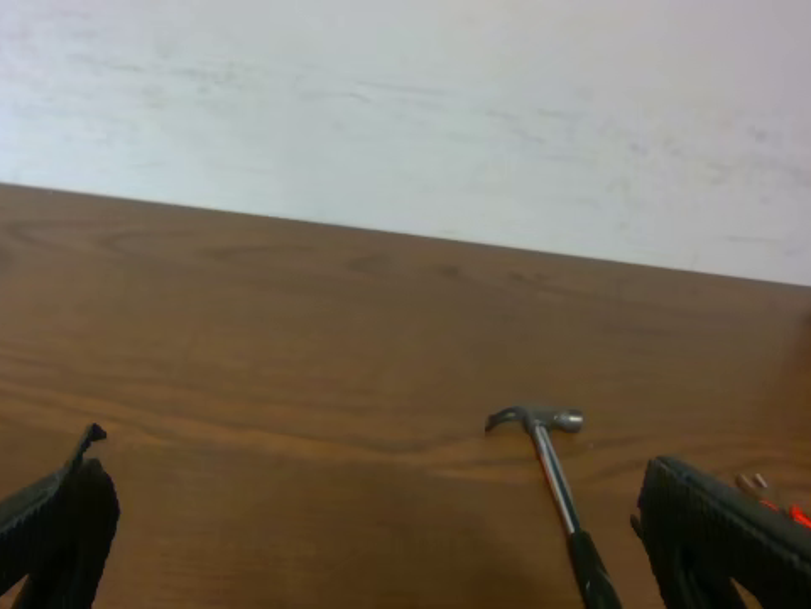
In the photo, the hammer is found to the right of the gripper.
